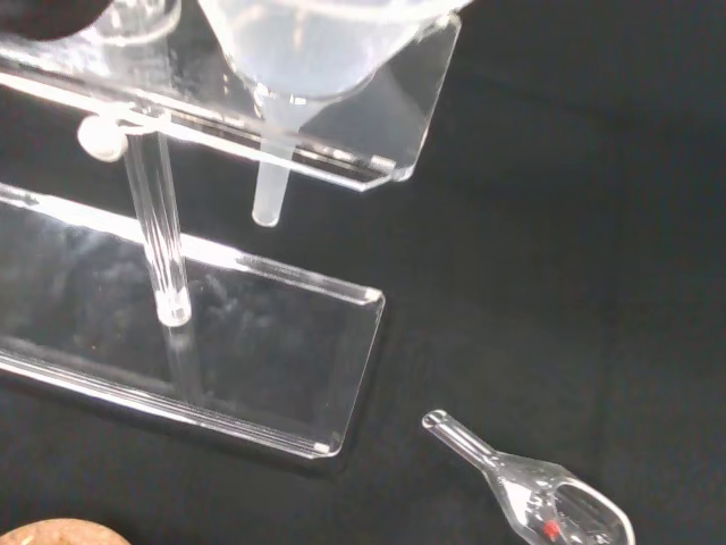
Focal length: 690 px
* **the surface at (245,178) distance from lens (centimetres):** 41.5
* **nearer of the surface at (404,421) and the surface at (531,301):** surface at (404,421)
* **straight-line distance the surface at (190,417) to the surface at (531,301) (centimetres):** 19.4
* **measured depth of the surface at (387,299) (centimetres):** 37.9
